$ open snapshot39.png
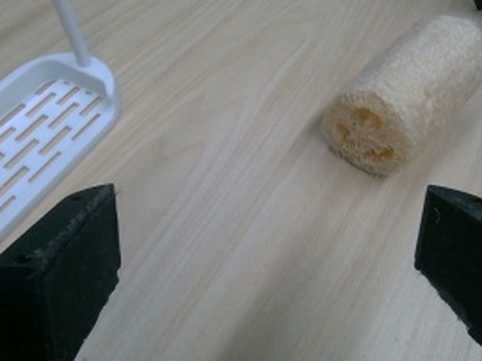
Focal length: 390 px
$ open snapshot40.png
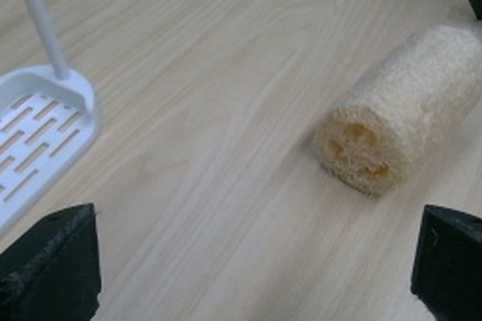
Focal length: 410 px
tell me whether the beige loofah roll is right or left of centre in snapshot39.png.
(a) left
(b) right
(b)
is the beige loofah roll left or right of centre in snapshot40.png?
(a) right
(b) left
(a)
